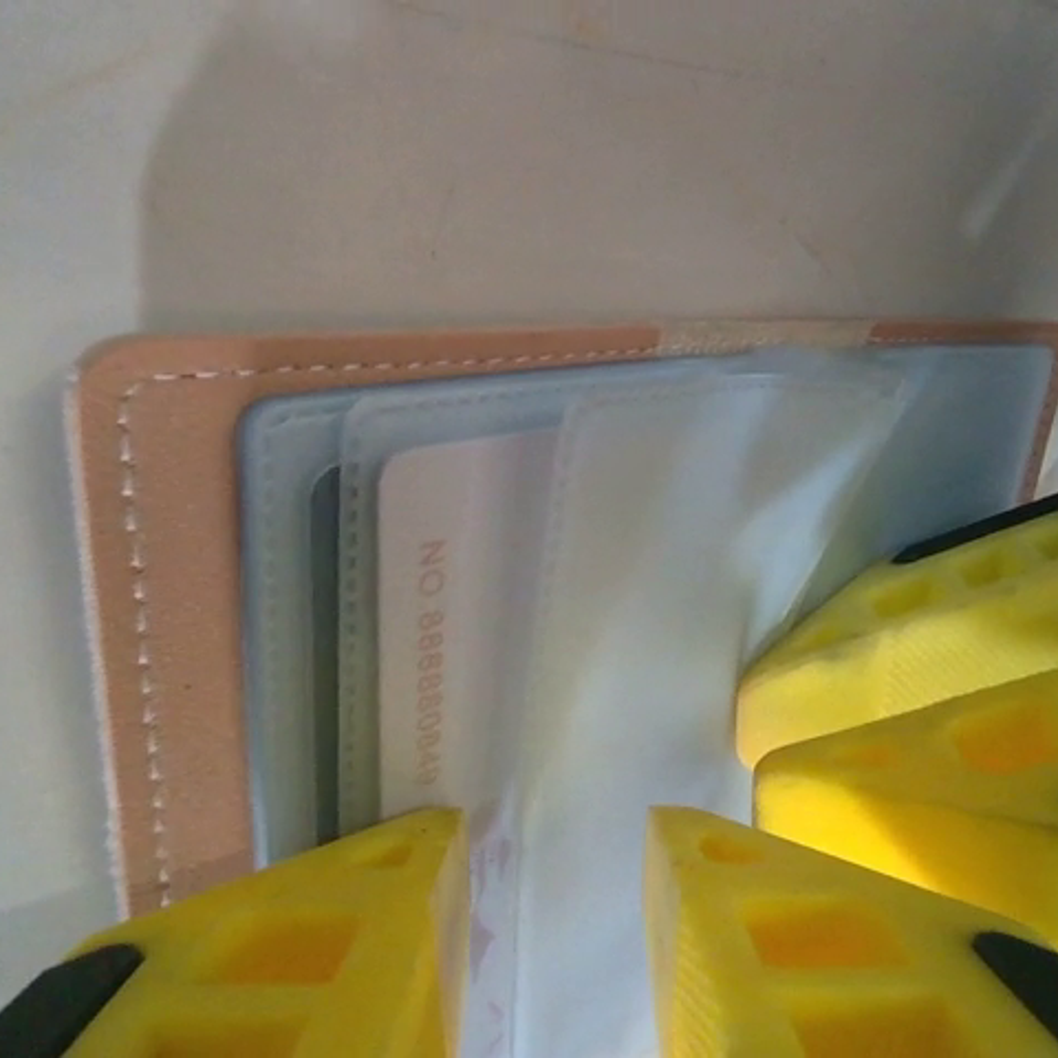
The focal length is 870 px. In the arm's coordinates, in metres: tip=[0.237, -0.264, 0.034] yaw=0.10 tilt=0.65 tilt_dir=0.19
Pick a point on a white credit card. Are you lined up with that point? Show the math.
White credit card: at (463, 505)
Spot straight below the gripper: (484, 784)
Error right in the image ≈ -0.001 m
Error up in the image ≈ 0.036 m
Image right, in the arm's axes = (cos(yaw), sin(yaw)) = (cos(0.10), sin(0.10)) = (0.995, 0.100)
Image up, in the arm's axes = (-sin(yaw), cos(yaw)) = (-0.100, 0.995)
Move = error right × image right + error up × image up = -0.001 × (0.995, 0.100) + 0.036 × (-0.100, 0.995) = (-0.005, 0.036) m
Target = tip + move = (0.237, -0.264) + (-0.005, 0.036) = (0.232, -0.228) m
Distance to move = √((-0.005)² + 0.036²) = 0.036 m
Lined up (within 0.02 m)? 0.036 ≥ 0.02, so no
